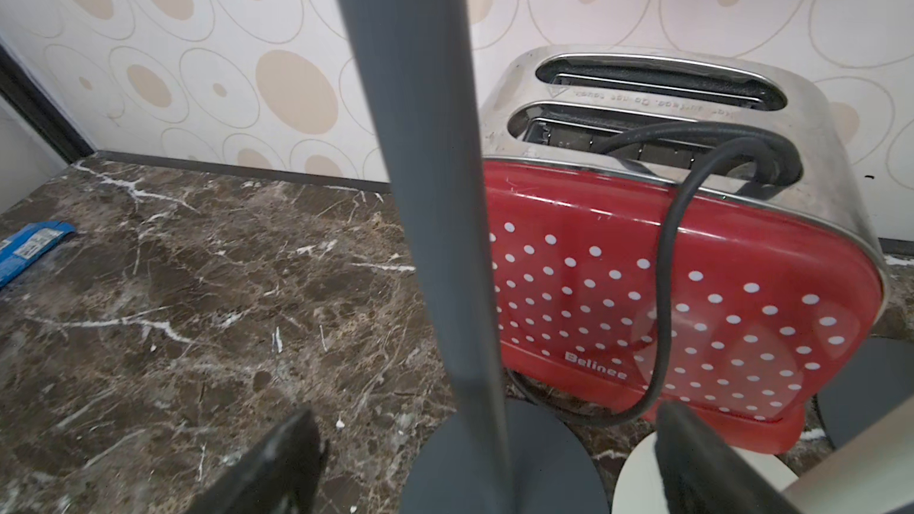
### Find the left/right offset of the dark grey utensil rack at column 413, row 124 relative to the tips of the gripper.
1.2 centimetres to the left.

